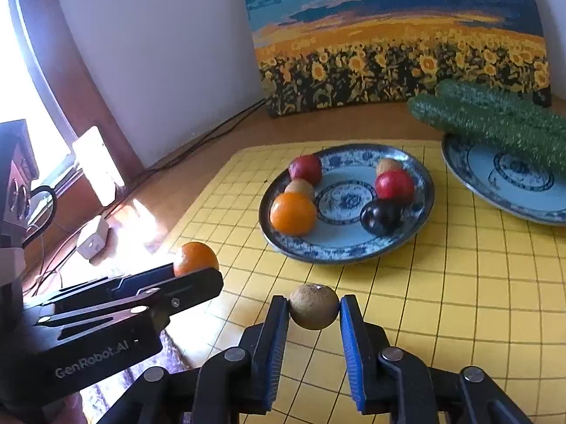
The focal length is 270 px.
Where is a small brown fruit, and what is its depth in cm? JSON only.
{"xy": [314, 306], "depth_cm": 11.3}
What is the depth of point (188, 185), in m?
0.354
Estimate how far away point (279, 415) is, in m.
0.129
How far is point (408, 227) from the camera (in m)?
0.185
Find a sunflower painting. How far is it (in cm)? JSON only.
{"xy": [394, 27], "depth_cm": 30.4}
